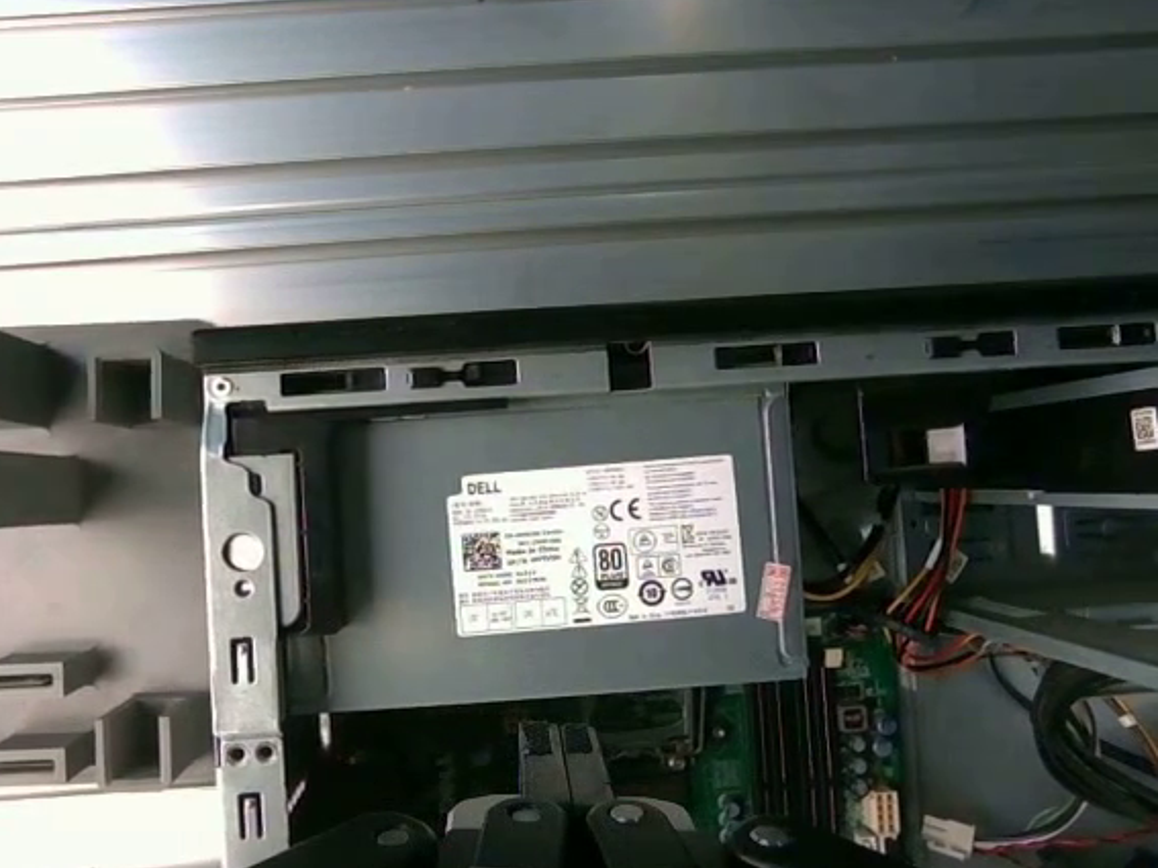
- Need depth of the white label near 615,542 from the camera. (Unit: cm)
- Roughly 21.6 centimetres.
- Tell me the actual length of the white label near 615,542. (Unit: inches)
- Approximately 3.0 inches.
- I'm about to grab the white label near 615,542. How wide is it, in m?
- About 0.042 metres, judging by the image.
